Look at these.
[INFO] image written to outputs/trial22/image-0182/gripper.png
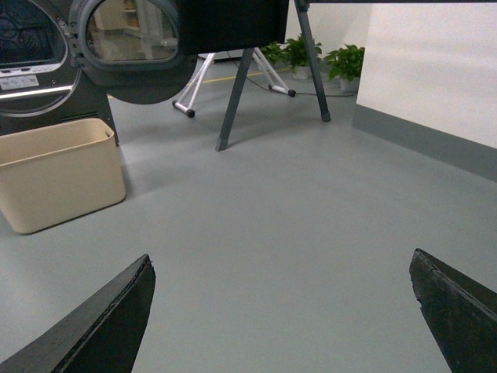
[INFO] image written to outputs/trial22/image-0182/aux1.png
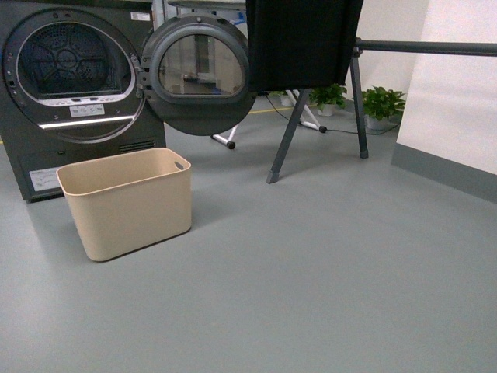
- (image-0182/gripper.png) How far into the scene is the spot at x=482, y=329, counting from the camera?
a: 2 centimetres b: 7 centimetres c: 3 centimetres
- b: 7 centimetres
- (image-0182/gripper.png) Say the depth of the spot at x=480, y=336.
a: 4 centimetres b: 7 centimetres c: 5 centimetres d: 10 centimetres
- b: 7 centimetres
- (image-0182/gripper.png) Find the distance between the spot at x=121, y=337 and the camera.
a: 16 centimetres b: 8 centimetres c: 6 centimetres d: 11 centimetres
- b: 8 centimetres
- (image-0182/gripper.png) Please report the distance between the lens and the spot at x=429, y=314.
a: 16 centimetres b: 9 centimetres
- b: 9 centimetres
